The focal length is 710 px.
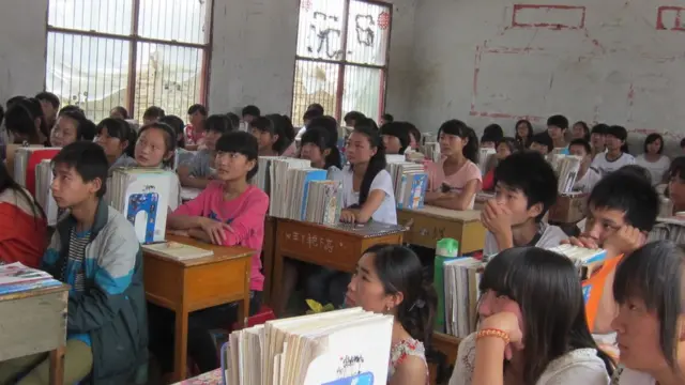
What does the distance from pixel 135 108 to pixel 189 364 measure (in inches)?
190

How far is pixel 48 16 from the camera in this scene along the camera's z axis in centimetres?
648

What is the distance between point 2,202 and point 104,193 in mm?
386

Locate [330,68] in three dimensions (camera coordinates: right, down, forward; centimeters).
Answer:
(-16, -161, 927)

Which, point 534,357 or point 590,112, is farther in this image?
point 590,112

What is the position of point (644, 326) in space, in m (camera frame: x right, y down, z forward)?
(0.49, 0.22, 1.17)

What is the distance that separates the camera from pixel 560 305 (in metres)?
1.50

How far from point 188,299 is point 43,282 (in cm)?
77

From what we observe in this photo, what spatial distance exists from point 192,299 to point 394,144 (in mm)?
2886

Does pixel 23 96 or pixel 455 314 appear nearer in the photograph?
pixel 455 314

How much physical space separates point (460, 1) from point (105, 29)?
16.6ft

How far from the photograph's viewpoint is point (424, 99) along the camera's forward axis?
10.3 meters

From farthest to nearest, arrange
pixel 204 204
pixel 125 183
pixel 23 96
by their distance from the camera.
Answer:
pixel 23 96, pixel 204 204, pixel 125 183

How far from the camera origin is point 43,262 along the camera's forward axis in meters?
2.66

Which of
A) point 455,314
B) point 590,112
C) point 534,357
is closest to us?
point 534,357

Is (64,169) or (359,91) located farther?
(359,91)

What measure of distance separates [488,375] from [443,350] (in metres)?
0.96

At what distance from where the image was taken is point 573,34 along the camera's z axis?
8930mm

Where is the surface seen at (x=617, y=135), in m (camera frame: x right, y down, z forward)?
(3.09, -0.64, 8.02)

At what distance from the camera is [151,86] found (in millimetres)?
7422

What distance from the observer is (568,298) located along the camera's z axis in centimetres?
151

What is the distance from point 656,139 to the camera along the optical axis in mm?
8219

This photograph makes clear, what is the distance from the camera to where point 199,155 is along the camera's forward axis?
17.0 feet
